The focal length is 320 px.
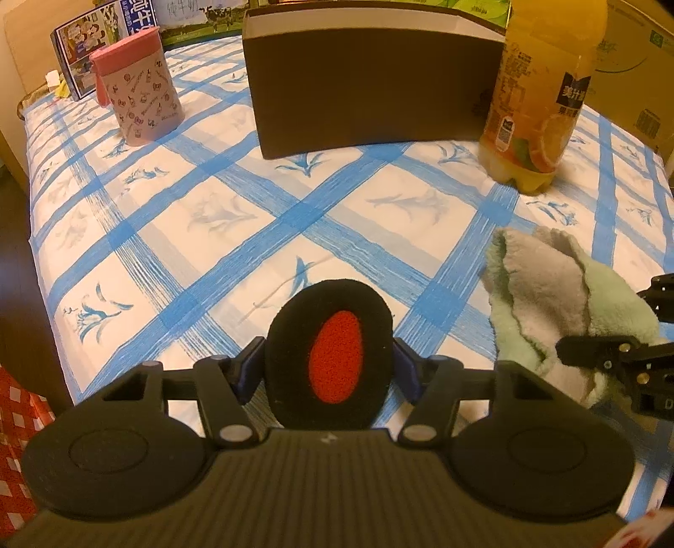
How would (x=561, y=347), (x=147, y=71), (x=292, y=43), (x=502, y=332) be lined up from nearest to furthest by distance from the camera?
(x=561, y=347)
(x=502, y=332)
(x=292, y=43)
(x=147, y=71)

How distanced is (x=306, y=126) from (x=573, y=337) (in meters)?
0.260

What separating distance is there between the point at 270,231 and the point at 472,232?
153mm

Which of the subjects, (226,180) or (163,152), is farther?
(163,152)

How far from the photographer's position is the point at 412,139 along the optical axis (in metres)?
0.291

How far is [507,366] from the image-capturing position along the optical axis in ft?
0.280

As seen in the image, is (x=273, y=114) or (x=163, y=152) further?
(x=163, y=152)

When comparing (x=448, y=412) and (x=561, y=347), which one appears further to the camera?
(x=561, y=347)

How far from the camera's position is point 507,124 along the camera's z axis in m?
0.224

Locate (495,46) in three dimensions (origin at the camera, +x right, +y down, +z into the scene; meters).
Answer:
(0.154, -0.204, 0.206)

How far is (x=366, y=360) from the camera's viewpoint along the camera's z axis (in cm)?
14.3

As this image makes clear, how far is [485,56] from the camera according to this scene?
8.45 inches

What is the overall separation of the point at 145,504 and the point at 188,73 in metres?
0.646

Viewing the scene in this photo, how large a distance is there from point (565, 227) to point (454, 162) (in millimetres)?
125

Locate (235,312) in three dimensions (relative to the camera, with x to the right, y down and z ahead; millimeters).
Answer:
(-58, 28, 187)

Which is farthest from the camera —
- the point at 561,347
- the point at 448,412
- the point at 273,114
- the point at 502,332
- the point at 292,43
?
the point at 273,114

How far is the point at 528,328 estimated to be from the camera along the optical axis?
0.513ft

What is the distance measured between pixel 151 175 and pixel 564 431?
0.351 meters

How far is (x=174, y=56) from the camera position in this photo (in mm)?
598

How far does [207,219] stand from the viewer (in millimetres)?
236

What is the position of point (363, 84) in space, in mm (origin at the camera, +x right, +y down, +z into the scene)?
(29, -154, 231)

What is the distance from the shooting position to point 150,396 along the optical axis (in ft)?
0.227

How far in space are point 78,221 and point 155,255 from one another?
0.435 feet
